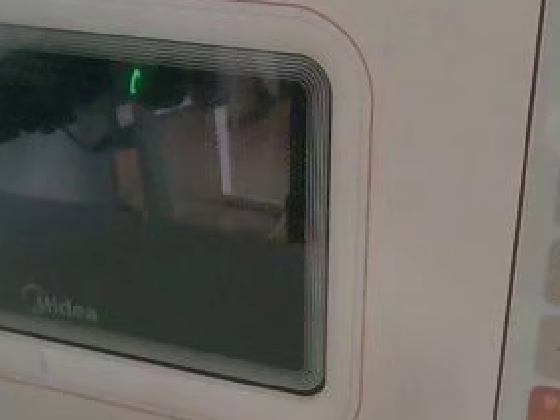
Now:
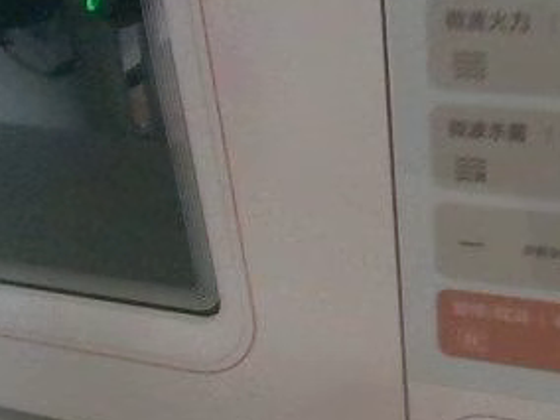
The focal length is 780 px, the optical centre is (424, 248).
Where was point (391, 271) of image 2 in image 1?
[493, 368]
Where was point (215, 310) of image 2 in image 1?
[318, 391]
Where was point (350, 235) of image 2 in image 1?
[462, 336]
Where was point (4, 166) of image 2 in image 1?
[143, 252]
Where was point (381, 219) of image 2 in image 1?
[493, 325]
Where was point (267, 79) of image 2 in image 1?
[414, 204]
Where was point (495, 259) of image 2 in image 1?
out of view
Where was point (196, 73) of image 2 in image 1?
[350, 193]
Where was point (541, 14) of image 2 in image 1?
out of view
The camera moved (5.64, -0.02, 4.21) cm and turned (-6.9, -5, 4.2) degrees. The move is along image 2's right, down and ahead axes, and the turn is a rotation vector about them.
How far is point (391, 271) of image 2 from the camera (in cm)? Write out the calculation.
Match in image 1: (493, 368)
Lens distortion: small
Without the rotation = (493, 368) rotated by (6.9, 5, -4.2) degrees = (566, 266)
Parallax in x = 566 - 391 = 175 px
Pixels from centre = 566 - 424 = 142 px
Depth = (focal length · move right - pixels from centre · move ahead) / parallax = (780 · 5.64 - 142 · 4.21) / 175 = (4399.2 - 597.82) / 175 = 3801.38 / 175 = 21.7 cm
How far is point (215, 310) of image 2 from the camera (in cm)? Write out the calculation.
Match in image 1: (318, 391)
Lens distortion: small
Without the rotation = (318, 391) rotated by (6.9, 5, -4.2) degrees = (395, 300)
Parallax in x = 395 - 215 = 180 px
Pixels from centre = 395 - 424 = -29 px
Depth = (focal length · move right - pixels from centre · move ahead) / parallax = (780 · 5.64 - (-29) · 4.21) / 180 = (4399.2 - (-122.09)) / 180 = 4521.29 / 180 = 25.1 cm
